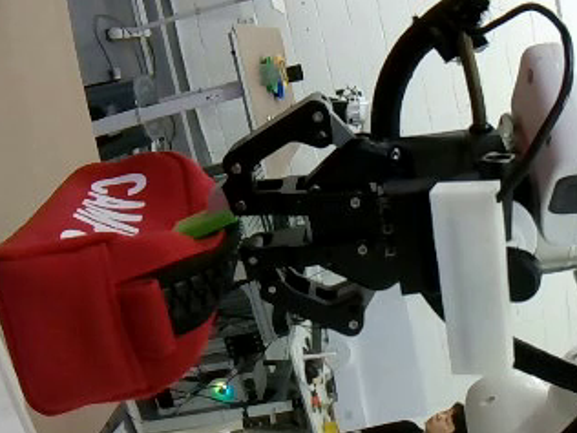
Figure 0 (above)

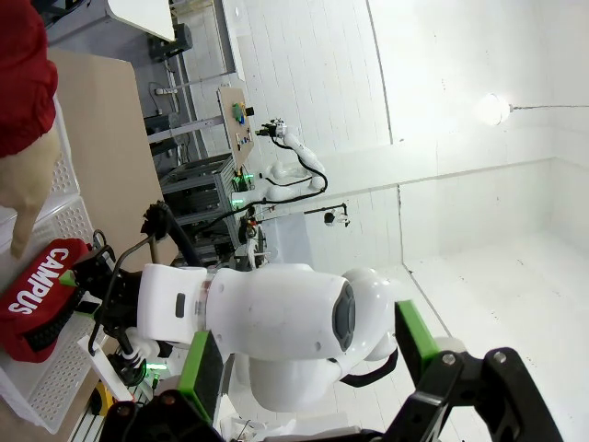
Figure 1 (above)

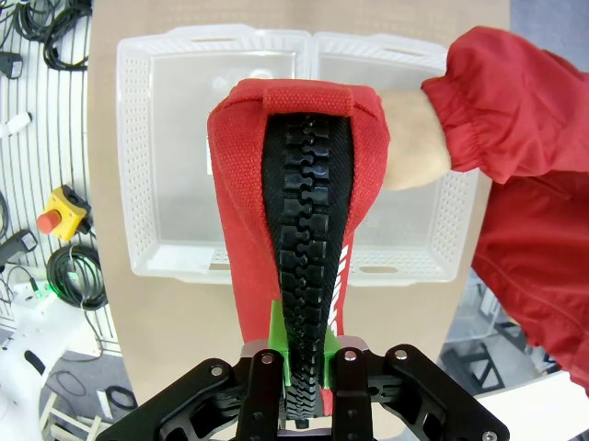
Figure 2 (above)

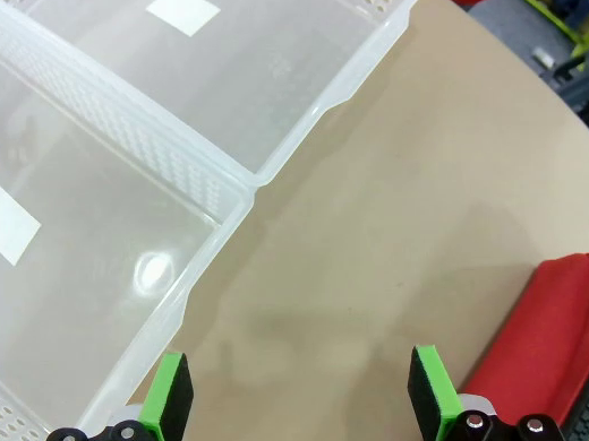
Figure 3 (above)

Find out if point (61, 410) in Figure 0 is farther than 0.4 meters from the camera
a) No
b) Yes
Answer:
a
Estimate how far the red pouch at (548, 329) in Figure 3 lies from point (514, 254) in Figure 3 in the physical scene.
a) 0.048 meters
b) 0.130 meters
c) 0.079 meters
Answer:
c
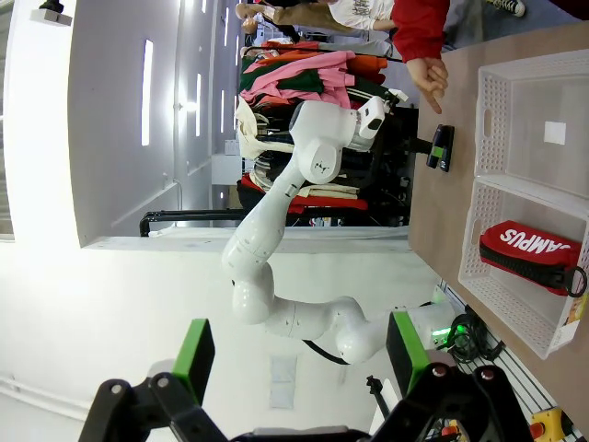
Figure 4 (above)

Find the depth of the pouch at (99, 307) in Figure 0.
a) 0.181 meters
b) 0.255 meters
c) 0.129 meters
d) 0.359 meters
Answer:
b
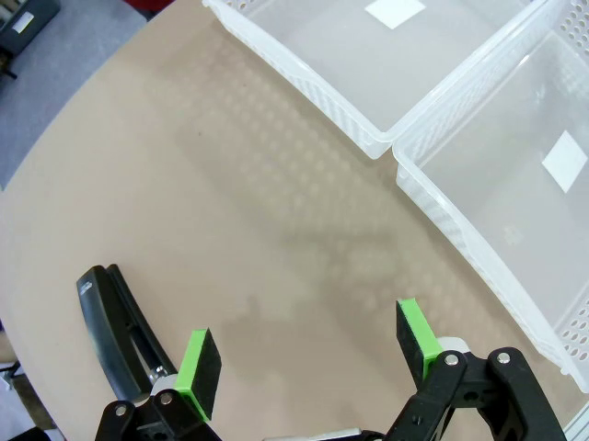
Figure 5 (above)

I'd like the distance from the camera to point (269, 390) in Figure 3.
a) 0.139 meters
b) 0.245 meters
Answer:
b
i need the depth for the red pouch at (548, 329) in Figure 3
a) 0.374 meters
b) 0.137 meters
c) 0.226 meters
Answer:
c
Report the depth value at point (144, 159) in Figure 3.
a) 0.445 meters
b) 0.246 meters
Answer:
b
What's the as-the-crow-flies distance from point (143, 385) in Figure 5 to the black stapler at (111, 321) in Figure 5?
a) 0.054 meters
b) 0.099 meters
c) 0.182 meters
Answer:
a
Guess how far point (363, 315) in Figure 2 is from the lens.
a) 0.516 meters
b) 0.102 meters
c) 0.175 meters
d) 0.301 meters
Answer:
a
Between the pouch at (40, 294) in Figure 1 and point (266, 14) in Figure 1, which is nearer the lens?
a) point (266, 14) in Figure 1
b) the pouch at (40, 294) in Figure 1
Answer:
b
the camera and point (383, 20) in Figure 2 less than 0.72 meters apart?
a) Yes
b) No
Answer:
a
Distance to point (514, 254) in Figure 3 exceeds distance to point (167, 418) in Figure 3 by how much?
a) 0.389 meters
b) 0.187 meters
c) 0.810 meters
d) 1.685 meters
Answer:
b
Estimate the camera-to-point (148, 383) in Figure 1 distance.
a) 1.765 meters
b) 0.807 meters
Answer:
b
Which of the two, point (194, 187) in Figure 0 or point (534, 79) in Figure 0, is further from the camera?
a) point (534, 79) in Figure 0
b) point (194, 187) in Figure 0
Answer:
b
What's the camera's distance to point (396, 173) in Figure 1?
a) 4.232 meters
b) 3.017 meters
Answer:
a
